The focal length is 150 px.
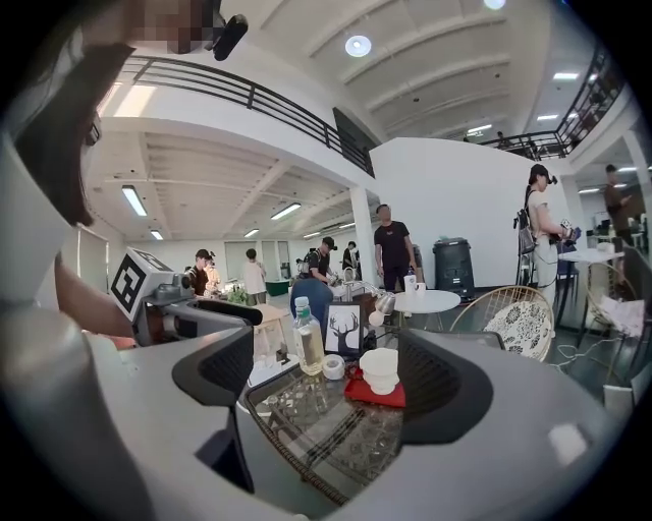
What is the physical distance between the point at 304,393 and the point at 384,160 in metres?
4.181

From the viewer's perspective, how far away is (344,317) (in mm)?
557

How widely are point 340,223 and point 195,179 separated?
4.571 metres

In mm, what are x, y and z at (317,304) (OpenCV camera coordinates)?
(-61, 439, 1328)

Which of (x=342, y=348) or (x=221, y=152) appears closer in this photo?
(x=342, y=348)

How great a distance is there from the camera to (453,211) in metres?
2.273

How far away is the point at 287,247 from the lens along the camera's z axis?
19.712 ft

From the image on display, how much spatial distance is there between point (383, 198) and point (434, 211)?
117.2 cm

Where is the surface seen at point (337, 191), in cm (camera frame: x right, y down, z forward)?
(33.2, -156.5, 361.9)

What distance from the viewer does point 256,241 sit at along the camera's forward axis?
576.8 cm

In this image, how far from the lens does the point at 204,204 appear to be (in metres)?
2.975

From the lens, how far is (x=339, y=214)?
5048 mm

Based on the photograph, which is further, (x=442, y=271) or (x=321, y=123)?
(x=321, y=123)

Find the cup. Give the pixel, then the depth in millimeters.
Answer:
(380, 368), 294 millimeters

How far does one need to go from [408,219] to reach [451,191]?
1.013m

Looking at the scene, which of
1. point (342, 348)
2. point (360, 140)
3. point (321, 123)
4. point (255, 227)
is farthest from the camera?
point (255, 227)

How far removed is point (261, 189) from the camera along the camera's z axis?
263.4 centimetres

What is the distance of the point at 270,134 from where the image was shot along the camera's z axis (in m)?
1.564
